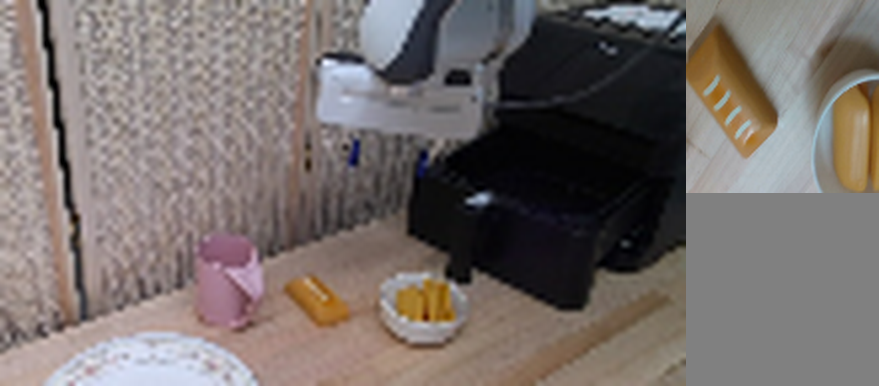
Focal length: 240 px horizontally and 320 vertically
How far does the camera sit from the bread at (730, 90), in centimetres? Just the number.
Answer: 23.4
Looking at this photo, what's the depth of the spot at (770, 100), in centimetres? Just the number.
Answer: 26.2
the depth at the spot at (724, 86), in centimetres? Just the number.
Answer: 23.3
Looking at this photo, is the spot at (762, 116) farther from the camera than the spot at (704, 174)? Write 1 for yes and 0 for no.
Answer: 0
